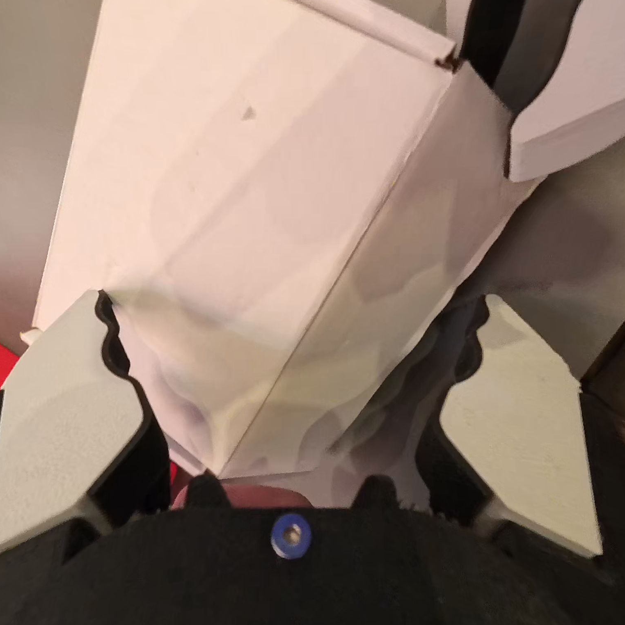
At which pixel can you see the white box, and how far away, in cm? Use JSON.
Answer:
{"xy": [232, 167], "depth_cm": 9.2}

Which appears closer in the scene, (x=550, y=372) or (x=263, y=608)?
(x=263, y=608)

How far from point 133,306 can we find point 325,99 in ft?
0.30

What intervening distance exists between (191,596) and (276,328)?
0.215 feet

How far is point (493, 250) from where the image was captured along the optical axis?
0.13 metres

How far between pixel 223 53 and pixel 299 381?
3.81 inches

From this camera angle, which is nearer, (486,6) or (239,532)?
(239,532)

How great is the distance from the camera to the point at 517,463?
2.58 inches

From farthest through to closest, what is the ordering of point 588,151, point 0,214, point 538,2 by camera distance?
1. point 0,214
2. point 538,2
3. point 588,151

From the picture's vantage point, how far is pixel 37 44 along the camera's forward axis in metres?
0.16

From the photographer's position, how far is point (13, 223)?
0.638 ft

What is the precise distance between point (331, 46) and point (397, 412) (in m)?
0.14

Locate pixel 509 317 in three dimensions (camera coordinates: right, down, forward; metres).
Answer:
(0.060, 0.001, 0.105)

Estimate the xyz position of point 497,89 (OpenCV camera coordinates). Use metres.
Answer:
(0.064, -0.078, 0.118)

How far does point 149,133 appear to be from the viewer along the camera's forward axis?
98mm

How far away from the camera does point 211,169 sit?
0.09 meters

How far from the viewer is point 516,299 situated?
13.3 centimetres

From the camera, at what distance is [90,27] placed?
0.498 feet
